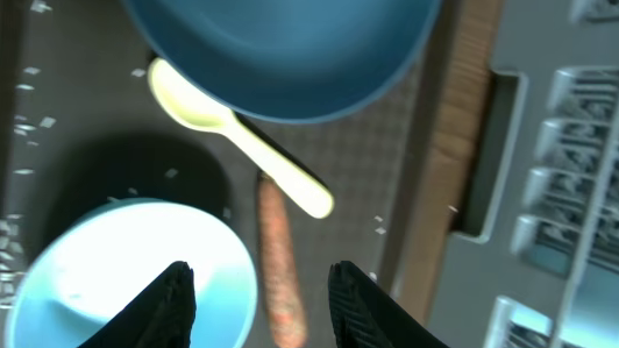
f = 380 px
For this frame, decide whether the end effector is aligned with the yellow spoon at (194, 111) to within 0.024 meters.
No
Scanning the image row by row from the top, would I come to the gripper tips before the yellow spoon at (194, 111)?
No
